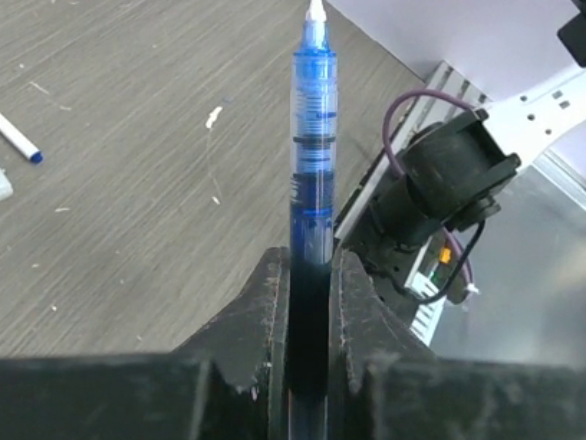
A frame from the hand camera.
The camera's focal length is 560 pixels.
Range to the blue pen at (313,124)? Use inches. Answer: 4.4 in
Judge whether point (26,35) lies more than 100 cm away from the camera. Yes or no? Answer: no
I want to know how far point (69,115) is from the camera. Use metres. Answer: 0.463 m
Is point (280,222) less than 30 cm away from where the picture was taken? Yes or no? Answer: no
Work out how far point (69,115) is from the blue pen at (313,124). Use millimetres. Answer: 403 mm
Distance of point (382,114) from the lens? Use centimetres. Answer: 64.8 cm
